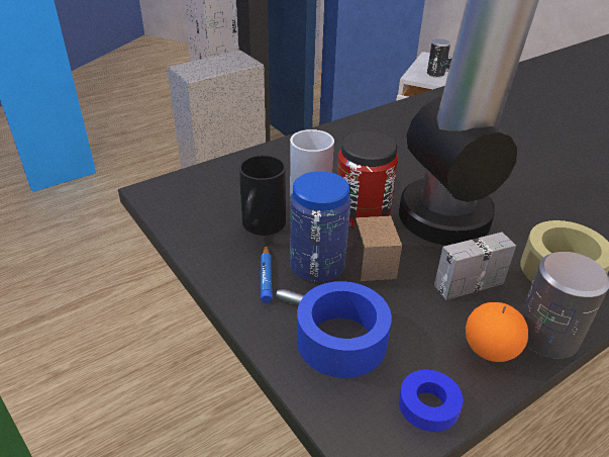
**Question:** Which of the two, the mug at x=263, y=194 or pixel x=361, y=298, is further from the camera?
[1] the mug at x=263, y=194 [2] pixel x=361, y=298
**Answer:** [1] the mug at x=263, y=194

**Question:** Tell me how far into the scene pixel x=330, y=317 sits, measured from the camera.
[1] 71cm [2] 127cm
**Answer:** [1] 71cm

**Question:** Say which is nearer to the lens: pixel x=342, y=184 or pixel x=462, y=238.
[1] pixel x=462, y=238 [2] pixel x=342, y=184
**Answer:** [2] pixel x=342, y=184

